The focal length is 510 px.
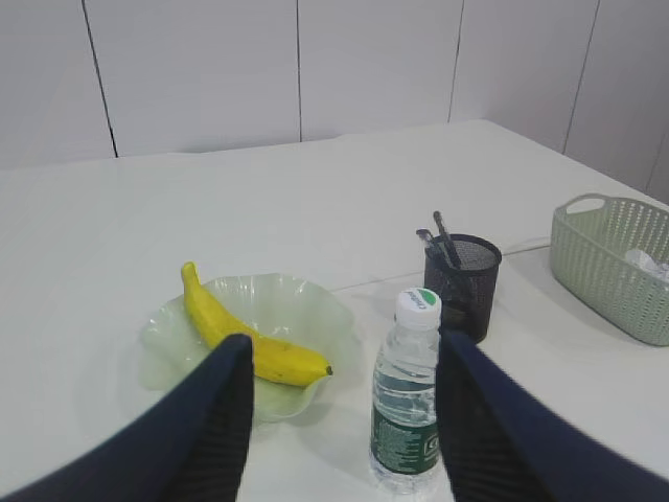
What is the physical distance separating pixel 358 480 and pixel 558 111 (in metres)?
1.281

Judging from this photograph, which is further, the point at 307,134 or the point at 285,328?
the point at 307,134

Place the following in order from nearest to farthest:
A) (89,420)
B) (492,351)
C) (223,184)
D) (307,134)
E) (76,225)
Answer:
(89,420) < (492,351) < (76,225) < (223,184) < (307,134)

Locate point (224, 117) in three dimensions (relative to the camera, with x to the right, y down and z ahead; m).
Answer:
(-0.241, -0.253, 1.114)

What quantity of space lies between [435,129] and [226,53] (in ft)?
1.757

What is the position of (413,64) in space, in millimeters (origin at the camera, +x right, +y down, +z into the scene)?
(181, -399, 1209)

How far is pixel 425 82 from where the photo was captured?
1243 millimetres

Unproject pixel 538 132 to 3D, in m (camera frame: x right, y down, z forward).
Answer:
(0.566, -0.285, 1.444)

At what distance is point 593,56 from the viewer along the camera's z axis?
1.382 meters

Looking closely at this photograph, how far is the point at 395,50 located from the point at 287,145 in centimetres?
32.8

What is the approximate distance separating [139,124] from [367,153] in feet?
1.569

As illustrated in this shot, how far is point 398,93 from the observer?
4.042ft

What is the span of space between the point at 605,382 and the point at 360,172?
2.020 feet

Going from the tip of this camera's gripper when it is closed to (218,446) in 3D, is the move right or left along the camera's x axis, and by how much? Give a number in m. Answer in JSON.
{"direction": "left", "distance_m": 0.023}

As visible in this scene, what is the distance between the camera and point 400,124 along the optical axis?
1276mm

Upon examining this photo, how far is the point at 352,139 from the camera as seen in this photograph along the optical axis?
1207mm

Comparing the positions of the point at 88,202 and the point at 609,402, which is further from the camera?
the point at 88,202

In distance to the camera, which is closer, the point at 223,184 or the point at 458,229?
the point at 458,229

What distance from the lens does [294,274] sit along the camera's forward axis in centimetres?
71.3

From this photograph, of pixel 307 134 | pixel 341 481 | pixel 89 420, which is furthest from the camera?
pixel 307 134

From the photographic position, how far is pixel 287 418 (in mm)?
492

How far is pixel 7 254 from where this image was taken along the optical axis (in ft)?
2.450

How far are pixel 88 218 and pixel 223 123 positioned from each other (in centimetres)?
38.1

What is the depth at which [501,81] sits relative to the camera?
131.6cm

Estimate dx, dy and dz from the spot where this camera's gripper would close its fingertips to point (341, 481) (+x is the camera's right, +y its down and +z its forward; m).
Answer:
(0.002, 0.176, 0.315)

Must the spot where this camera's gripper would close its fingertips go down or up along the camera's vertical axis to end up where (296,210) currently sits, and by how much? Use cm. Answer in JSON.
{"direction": "up", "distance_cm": 7.3}

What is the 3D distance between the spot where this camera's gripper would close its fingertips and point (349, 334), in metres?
0.411
